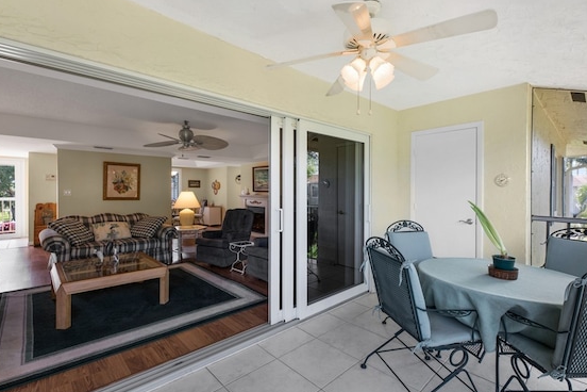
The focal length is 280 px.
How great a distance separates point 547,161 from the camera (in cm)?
437

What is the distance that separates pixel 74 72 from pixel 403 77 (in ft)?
9.03

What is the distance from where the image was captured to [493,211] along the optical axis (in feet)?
10.3

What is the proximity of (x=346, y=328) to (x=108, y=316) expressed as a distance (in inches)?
97.8

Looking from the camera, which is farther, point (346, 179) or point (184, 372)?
point (346, 179)

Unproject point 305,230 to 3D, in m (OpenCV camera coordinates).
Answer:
(0.13, 0.37, 2.89)

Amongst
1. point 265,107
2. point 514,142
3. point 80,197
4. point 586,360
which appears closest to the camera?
point 586,360

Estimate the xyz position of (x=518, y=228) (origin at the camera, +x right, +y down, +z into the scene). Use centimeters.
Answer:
(243, 35, 298)

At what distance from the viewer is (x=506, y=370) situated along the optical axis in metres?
2.07

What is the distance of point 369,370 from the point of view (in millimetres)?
2043

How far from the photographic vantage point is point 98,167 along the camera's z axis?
6225 mm

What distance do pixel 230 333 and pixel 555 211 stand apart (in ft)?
19.4

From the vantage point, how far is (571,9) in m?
1.78

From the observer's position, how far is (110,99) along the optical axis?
11.6 feet

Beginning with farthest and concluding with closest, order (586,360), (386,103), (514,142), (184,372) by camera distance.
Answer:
(386,103) → (514,142) → (184,372) → (586,360)

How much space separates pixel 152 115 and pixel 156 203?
3.33m

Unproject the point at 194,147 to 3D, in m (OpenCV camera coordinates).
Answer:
(-1.65, -0.80, 4.58)

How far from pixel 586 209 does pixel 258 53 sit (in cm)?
532

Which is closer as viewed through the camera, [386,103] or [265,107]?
[265,107]

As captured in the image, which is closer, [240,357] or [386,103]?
[240,357]

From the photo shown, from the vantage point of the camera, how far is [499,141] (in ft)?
10.2

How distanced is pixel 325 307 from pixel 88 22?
3147mm

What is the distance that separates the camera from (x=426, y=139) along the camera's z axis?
369 cm
